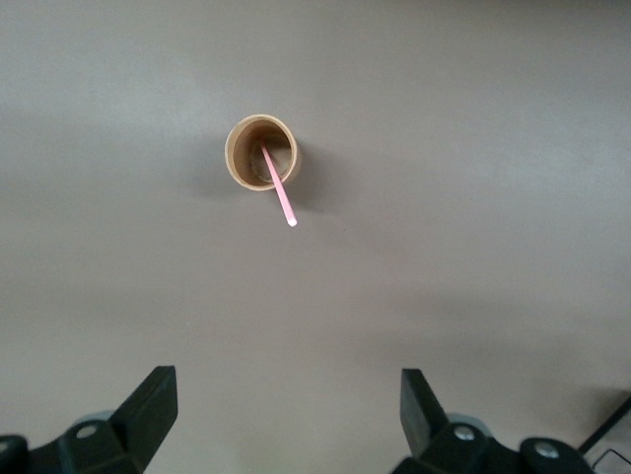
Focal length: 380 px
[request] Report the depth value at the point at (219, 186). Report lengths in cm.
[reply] It's about 55 centimeters away.
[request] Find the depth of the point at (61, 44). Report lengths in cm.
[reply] Estimated at 52 centimeters.
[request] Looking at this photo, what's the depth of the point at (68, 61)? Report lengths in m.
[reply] Estimated at 0.53 meters.
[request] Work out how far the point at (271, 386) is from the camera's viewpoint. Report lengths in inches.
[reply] It's 24 inches away.
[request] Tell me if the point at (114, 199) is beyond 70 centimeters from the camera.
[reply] No
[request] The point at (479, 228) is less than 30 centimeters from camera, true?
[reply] No
